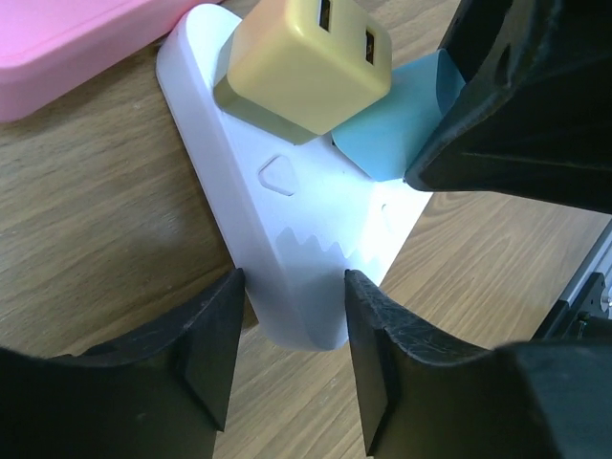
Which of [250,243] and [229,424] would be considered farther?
[229,424]

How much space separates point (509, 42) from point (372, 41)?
0.048 m

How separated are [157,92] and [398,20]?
16.3cm

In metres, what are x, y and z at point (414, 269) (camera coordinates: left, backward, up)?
(-0.071, -0.251, -0.023)

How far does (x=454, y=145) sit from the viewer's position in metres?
0.114

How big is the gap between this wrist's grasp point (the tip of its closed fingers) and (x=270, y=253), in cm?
1.8

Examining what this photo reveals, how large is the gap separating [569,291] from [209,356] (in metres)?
0.456

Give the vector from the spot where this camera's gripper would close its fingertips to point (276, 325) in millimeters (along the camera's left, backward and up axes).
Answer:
(7, -1, -20)

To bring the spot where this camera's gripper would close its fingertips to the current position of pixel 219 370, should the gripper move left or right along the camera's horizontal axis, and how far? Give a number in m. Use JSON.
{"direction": "left", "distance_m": 0.020}

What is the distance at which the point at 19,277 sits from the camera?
0.124 metres

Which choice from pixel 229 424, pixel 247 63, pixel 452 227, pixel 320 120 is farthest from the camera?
pixel 452 227

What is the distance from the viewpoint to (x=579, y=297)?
42.8cm

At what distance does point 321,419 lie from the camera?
8.14 inches

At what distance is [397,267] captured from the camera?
9.47 inches

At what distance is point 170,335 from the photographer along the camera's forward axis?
82 millimetres

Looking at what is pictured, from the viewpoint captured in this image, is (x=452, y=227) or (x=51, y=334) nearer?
(x=51, y=334)

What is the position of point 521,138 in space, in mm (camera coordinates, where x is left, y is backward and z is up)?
(-58, -101, 26)

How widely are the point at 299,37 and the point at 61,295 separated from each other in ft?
0.386

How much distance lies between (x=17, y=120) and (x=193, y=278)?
3.25 inches

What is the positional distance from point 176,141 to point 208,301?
0.262 ft

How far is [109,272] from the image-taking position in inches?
5.54

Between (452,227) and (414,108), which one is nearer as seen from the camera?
(414,108)

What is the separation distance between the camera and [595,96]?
0.081 metres

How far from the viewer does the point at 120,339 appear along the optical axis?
0.264 ft

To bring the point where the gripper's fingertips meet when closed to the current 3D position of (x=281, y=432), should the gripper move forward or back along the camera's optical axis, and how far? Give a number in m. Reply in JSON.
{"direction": "forward", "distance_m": 0.042}

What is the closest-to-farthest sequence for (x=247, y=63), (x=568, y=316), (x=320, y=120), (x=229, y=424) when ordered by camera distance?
(x=247, y=63), (x=320, y=120), (x=229, y=424), (x=568, y=316)

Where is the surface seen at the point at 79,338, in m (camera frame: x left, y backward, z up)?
(0.084, -0.136, -0.038)
